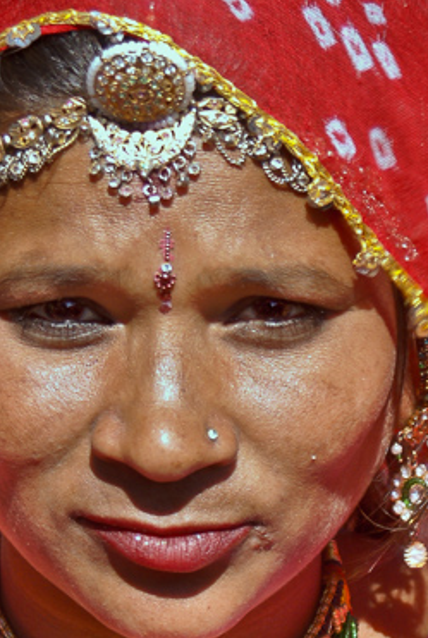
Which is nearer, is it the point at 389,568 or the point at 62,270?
the point at 62,270

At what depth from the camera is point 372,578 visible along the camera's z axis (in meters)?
2.15

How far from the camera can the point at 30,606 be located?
200 cm

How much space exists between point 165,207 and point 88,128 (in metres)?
0.12

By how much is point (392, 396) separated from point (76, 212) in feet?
1.47

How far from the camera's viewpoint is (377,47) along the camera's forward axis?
1774 millimetres

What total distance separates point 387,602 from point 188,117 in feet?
2.60

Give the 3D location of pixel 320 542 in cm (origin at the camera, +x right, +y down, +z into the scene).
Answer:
(12, 25, 178)

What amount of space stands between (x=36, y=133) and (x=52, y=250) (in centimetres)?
13

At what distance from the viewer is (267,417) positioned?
5.48ft

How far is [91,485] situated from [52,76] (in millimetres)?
442

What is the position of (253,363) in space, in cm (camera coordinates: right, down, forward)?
(4, 5, 168)

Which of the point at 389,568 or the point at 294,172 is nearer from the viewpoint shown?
the point at 294,172

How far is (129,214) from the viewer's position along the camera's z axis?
1.66m

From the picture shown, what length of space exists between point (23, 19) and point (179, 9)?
0.17 metres

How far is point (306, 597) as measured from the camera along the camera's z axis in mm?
1994

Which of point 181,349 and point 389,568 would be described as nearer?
point 181,349

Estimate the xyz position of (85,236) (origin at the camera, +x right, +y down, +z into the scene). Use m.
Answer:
(-0.14, -0.09, 1.67)

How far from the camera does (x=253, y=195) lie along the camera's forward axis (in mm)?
1680

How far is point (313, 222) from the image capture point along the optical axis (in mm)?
1707

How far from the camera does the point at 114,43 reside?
5.56ft
